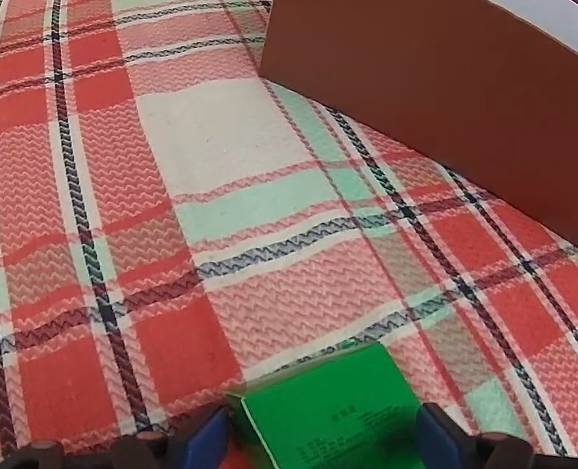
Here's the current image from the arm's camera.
| green box in view | 1 |
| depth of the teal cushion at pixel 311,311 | No teal cushion in this image |
